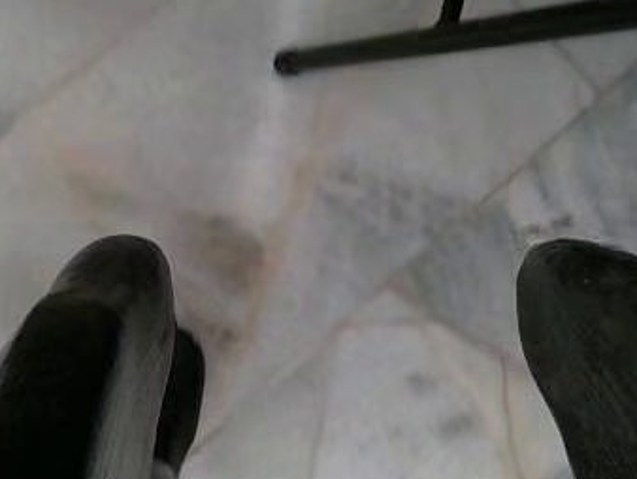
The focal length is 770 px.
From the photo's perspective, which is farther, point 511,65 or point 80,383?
point 511,65

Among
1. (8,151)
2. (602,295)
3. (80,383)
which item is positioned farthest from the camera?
(8,151)

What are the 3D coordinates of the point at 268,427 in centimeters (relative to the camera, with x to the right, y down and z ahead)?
(-4.4, 16.5, 67.0)

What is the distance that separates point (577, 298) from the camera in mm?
89

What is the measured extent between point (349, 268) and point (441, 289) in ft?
0.276

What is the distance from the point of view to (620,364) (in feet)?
0.257

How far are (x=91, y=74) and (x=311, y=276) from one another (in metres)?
0.266

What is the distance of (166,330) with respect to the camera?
95 mm

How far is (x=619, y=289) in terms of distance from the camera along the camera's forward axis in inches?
3.42

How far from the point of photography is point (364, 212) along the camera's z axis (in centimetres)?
68.2

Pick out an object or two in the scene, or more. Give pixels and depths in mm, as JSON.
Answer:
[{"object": "tiled floor", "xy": [257, 108], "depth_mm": 672}]

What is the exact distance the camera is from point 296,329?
2.209 feet

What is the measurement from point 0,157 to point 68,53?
110 mm

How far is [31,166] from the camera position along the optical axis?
25.45 inches

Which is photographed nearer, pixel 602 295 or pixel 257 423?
pixel 602 295

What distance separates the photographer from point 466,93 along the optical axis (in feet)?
2.280

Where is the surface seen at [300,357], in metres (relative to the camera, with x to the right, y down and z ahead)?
(-0.017, 0.104, 0.674)

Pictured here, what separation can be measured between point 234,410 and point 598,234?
0.361 meters
